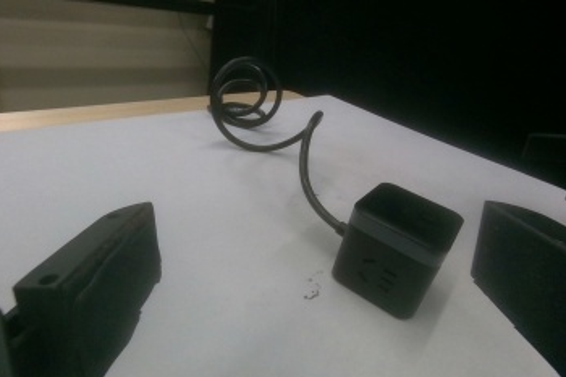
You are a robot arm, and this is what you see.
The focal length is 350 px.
Any idea how wide the dark cube-shaped power socket at (401, 232) is? In centimeters, please. about 5.5 cm
From the camera, how far is the dark cube-shaped power socket at (401, 232)? In centimeters, please. about 20.0 cm
